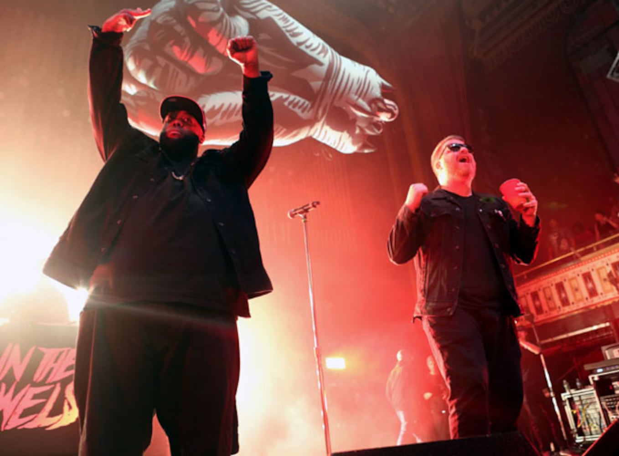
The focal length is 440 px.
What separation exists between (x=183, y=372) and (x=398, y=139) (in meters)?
7.84

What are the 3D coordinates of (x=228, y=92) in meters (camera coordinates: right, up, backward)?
(-1.10, 1.83, -5.98)

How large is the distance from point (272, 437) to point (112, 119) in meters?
6.44

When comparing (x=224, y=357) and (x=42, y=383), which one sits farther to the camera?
(x=42, y=383)

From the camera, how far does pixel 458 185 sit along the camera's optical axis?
2.16 m

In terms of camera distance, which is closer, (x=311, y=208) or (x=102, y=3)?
(x=311, y=208)

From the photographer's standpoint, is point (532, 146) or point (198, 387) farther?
point (532, 146)

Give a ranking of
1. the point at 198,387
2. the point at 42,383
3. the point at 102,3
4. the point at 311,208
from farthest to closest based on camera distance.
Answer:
the point at 102,3, the point at 311,208, the point at 42,383, the point at 198,387

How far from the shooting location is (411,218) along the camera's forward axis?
6.32 feet

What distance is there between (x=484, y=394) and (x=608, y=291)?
293 inches

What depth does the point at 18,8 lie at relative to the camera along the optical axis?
5.29 metres

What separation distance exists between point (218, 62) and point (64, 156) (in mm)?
2272

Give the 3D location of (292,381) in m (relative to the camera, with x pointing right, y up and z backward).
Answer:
(-0.28, -2.49, -7.18)

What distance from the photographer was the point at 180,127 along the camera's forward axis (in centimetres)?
144

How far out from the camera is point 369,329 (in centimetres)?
816

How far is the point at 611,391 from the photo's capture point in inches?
172

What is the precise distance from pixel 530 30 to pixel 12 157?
910cm

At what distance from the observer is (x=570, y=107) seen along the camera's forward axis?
846 centimetres

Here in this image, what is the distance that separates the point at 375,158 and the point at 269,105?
685 cm

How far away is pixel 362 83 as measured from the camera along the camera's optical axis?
730cm

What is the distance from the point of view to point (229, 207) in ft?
4.25

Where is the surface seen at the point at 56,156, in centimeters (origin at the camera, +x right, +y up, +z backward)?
(-296, 83, -520)

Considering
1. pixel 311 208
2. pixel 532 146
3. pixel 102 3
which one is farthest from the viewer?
pixel 532 146
